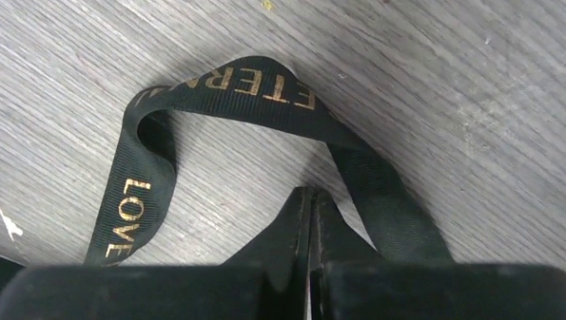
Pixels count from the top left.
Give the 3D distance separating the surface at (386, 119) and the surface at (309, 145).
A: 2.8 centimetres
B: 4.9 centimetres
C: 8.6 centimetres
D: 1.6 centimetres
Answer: A
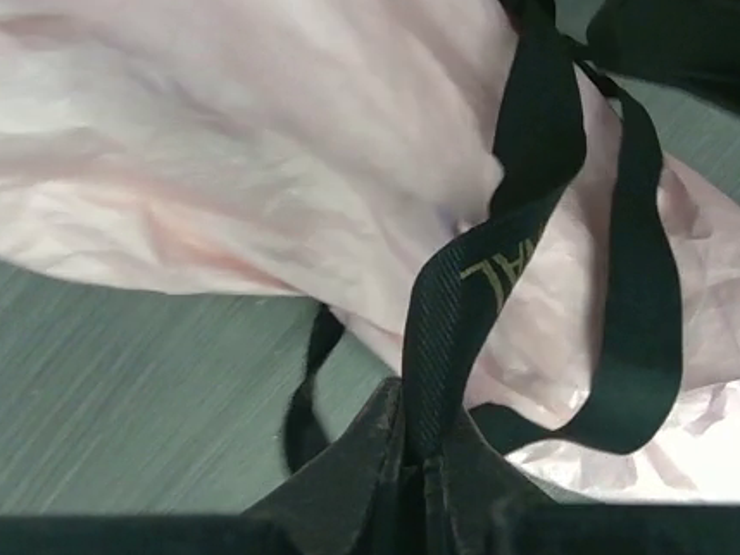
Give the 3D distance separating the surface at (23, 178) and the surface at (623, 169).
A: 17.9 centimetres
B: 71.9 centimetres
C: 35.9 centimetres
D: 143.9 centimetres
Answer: A
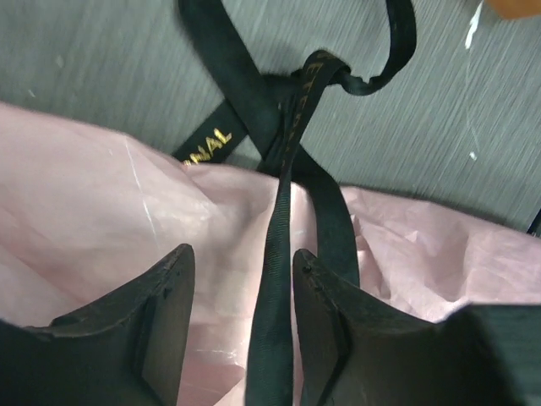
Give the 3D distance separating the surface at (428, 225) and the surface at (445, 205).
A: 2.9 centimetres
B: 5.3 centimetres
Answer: B
